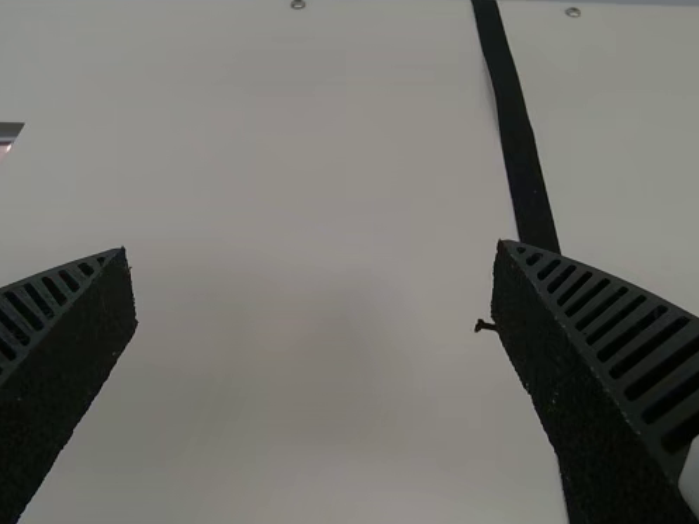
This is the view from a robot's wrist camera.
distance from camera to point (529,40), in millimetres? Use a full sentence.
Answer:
In this image, the depth of point (529,40) is roughly 482 millimetres.
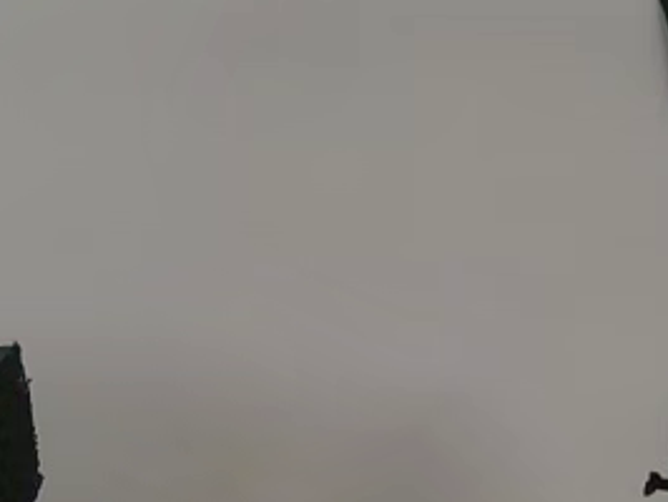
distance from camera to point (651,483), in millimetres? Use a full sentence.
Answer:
In this image, the depth of point (651,483) is roughly 293 millimetres.
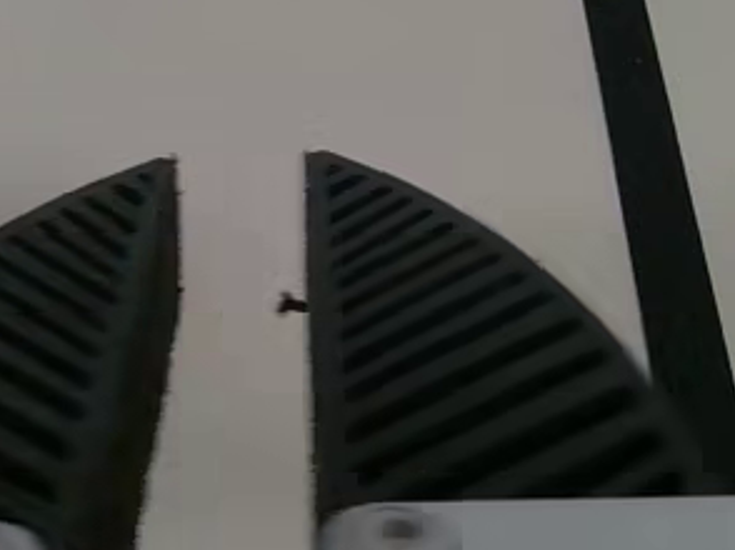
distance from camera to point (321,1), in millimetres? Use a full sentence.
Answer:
In this image, the depth of point (321,1) is roughly 383 millimetres.
